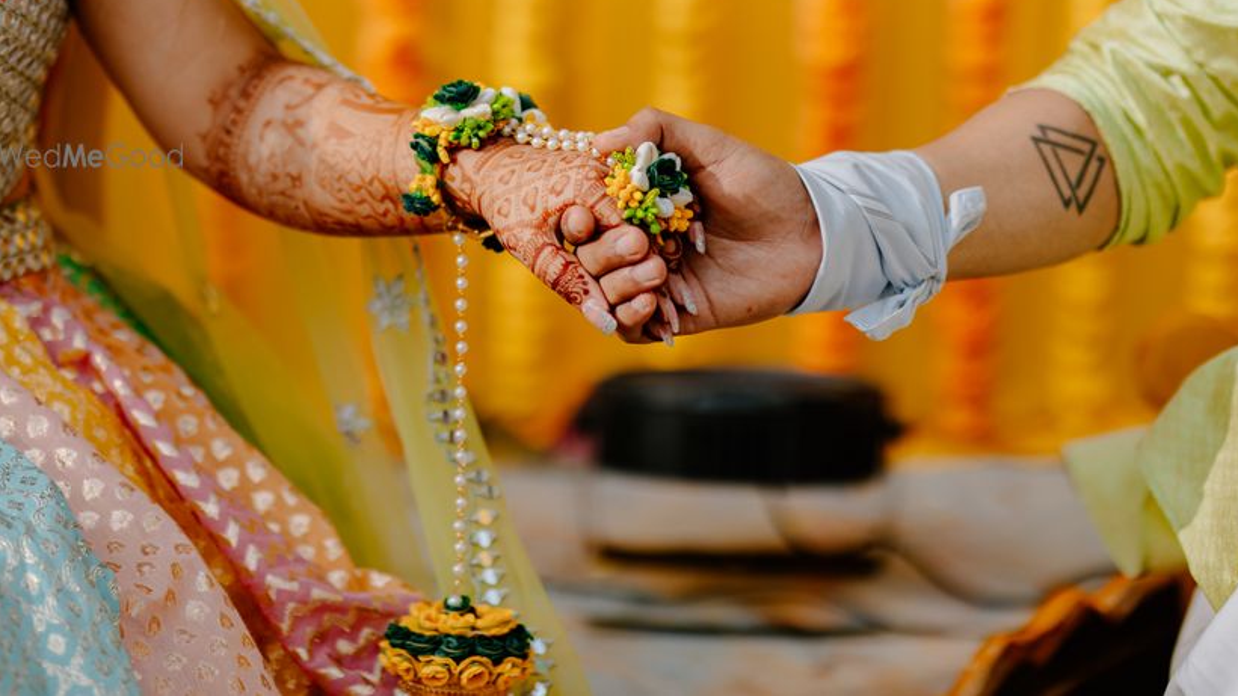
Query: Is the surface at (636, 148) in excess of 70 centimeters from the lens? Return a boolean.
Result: True
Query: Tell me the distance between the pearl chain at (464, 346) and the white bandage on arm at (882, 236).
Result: 19.6 centimeters
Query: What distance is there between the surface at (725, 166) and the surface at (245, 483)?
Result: 27.4 centimeters
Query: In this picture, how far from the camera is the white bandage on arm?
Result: 121.0 centimeters
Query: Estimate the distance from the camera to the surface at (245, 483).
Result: 124.7 centimeters
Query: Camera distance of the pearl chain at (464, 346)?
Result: 120.6 centimeters
